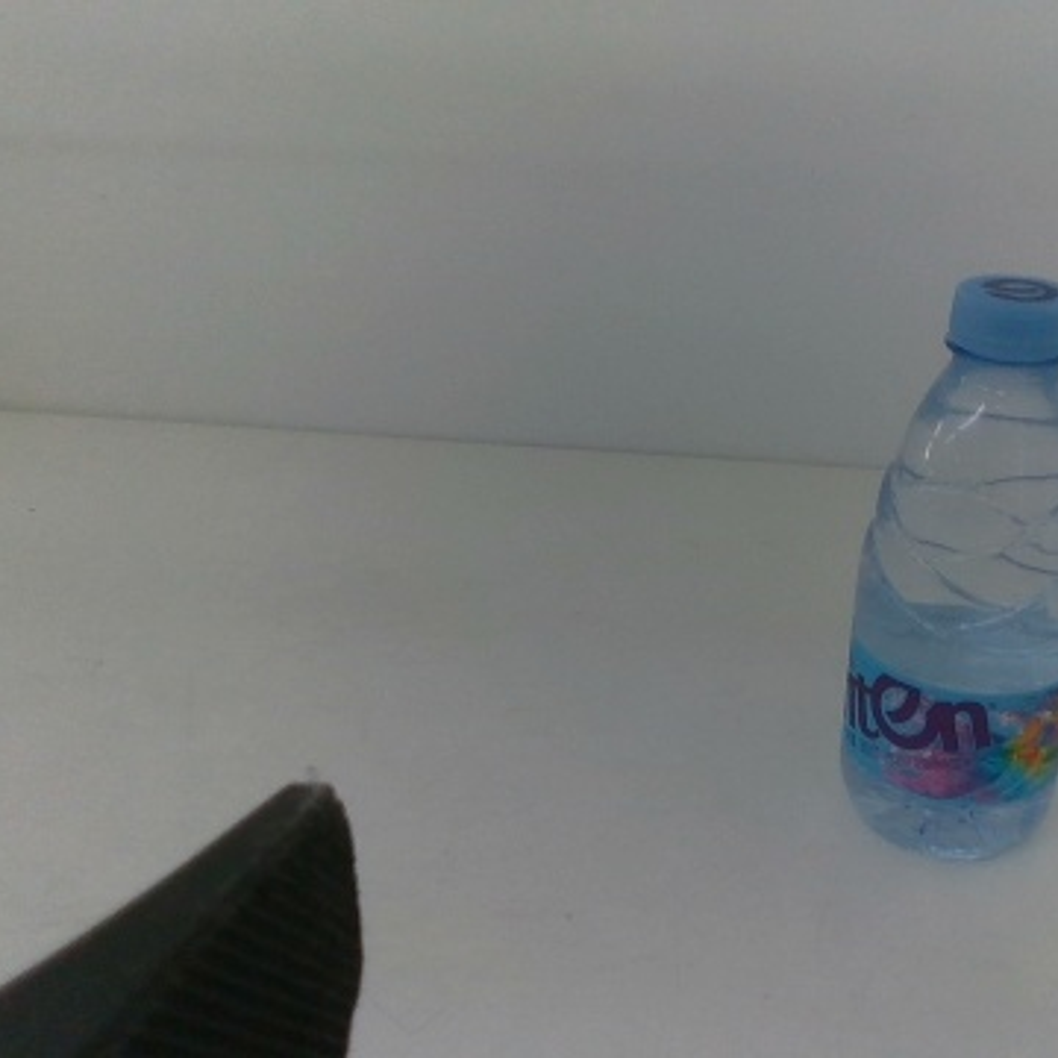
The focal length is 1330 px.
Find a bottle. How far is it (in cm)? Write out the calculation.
Location: (977, 542)
Edges: (939, 857), (1015, 277)
Span in pixels = √((1015 − 939)² + (857 − 277)²) = 585 px
Actual span ≈ 16.5 cm
Depth = focal length × actual span / span in pixels = 1330 × 16.5 / 585 = 37.5 cm
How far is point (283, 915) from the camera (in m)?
0.099
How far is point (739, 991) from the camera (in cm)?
34.0
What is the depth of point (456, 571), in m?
0.543
